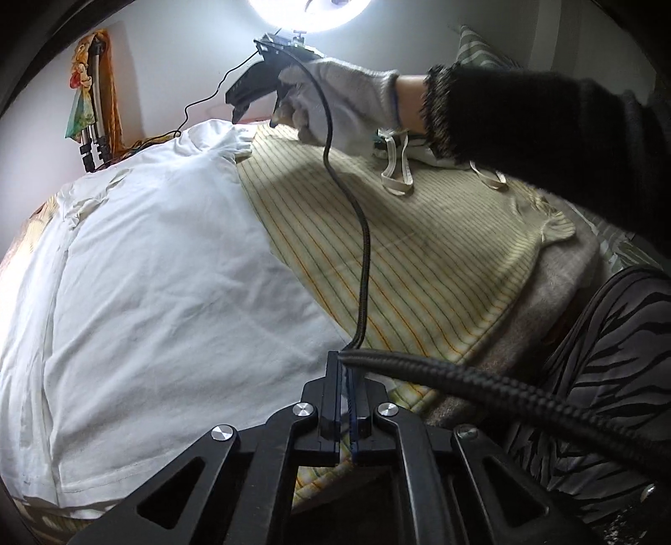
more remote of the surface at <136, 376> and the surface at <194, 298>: surface at <194, 298>
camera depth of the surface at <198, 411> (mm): 108
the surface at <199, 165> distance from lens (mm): 262
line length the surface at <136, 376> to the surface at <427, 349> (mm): 178
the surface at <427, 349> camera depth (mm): 150
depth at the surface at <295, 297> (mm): 155
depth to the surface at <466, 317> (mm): 167
